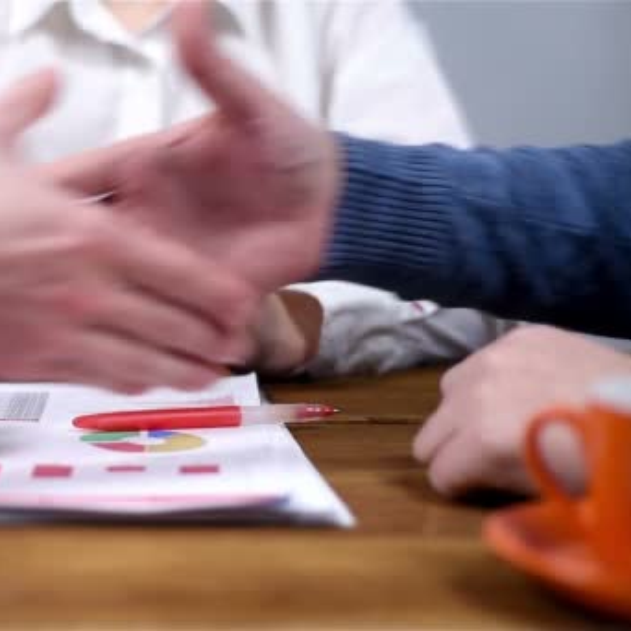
| the red pen at (202, 417) distance from lens (centimetres) | 88 |
| pixel (126, 297) vs pixel (205, 141) farther | pixel (205, 141) |
| the paper with charts at (85, 464) distance to camera (centimetres) | 78 |
| spatial distance the paper with charts at (85, 464) to the red pen at (202, 417) (centimetres) | 12 |
| line length pixel (126, 297) to pixel (205, 141) (centimetres) | 17 |
| pixel (214, 181) camera distance (centimetres) | 85 |
| pixel (214, 181) to pixel (513, 283) dist (centimetres) | 21 |
| pixel (513, 283) camera depth (centimetres) | 93 |
